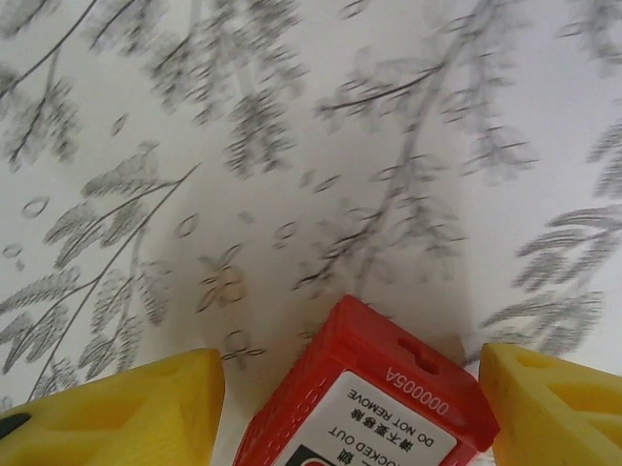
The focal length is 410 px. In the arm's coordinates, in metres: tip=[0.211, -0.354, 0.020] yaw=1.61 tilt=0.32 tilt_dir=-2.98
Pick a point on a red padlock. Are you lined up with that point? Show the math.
Red padlock: at (368, 405)
Going straight down, the gripper lands at: (348, 366)
Offset right in the picture ≈ 0.005 m
Offset up in the picture ≈ -0.001 m
Picture right, in the arm's axes = (cos(yaw), sin(yaw)) = (cos(1.61), sin(1.61)) = (-0.039, 0.999)
Picture up, in the arm's axes = (-sin(yaw), cos(yaw)) = (-0.999, -0.039)
Move = offset right × picture right + offset up × picture up = 0.005 × (-0.039, 0.999) + (-0.001) × (-0.999, -0.039) = (0.001, 0.005) m
Target = tip + move = (0.211, -0.354) + (0.001, 0.005) = (0.212, -0.349) m
Length of the move = √(0.001² + 0.005²) = 0.005 m
Lined up (within 0.02 m)? 0.005 < 0.02, so yes
